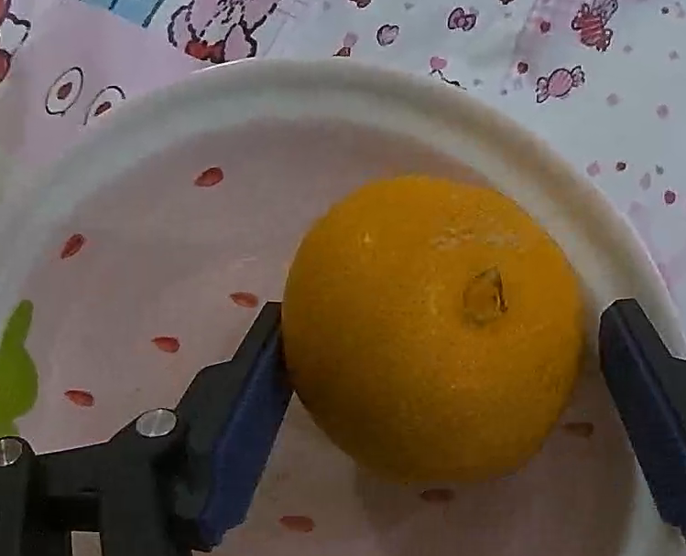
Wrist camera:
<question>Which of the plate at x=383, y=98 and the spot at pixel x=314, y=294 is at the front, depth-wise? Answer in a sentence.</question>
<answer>Of the plate at x=383, y=98 and the spot at pixel x=314, y=294, the lower depth value goes to the spot at pixel x=314, y=294.</answer>
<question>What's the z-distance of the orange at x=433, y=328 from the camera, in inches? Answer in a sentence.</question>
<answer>The orange at x=433, y=328 appears at a camera distance of 3.7in.</answer>
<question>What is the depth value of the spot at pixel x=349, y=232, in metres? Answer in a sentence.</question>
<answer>The distance between the lens and the spot at pixel x=349, y=232 is 0.104m.</answer>
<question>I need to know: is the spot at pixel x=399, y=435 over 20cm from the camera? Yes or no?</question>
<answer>No</answer>
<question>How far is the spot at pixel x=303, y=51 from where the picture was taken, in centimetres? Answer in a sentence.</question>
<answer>The depth of the spot at pixel x=303, y=51 is 16.6cm.</answer>
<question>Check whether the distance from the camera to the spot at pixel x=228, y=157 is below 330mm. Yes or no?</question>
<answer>Yes</answer>
